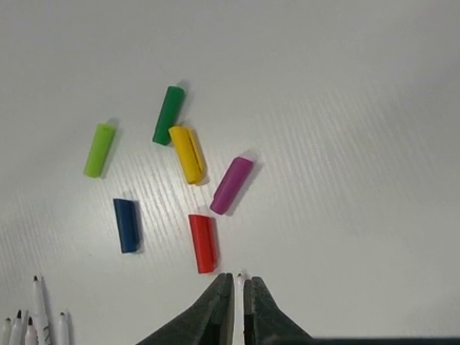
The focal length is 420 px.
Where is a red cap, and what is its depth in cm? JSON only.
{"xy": [201, 224], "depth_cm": 28.4}
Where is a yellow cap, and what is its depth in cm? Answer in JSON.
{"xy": [182, 136], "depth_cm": 28.6}
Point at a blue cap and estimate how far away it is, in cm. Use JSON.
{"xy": [124, 208], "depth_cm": 30.5}
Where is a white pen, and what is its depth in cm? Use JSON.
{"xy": [31, 335], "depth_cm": 34.4}
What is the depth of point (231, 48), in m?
0.284
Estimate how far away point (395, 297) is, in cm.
24.9
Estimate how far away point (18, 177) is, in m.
0.351
